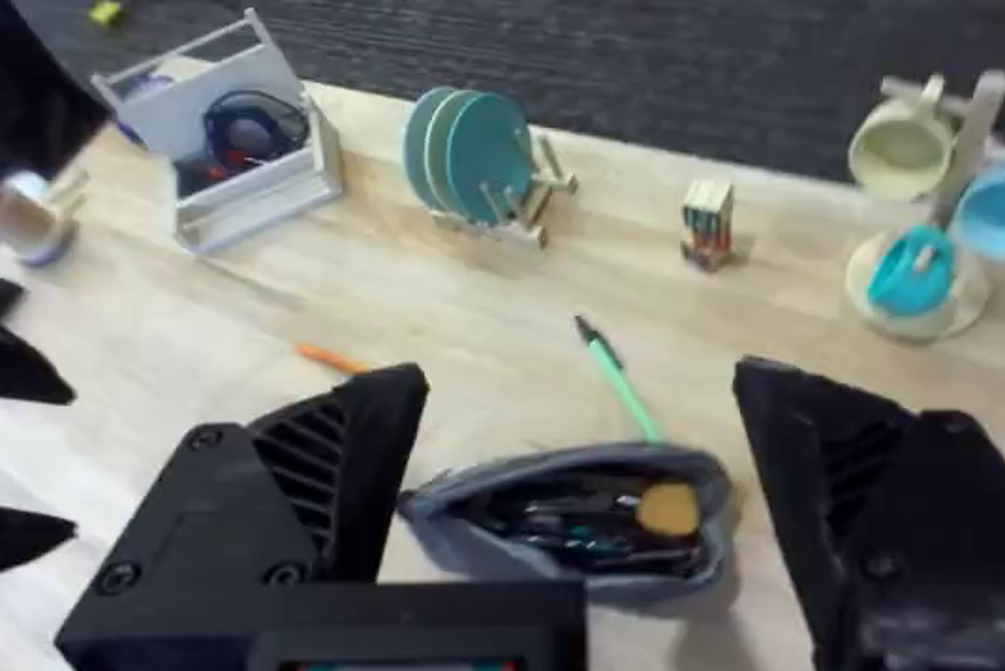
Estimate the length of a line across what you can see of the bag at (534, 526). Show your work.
True span ≈ 21.6 cm
Edges: (412, 530), (726, 520)
Span in the image = √((726 − 412)² + (530 − 520)²) = 314 px
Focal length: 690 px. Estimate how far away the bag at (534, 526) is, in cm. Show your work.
Distance = focal length × true span / span in the image = 690 × 21.6 / 314 = 47.5 cm
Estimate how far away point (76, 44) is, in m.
2.948
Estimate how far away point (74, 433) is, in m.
0.685
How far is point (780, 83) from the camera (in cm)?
183.7
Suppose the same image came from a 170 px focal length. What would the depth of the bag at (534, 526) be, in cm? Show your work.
Distance = focal length × true span / span in the image = 170 × 21.6 / 314 = 11.7 cm
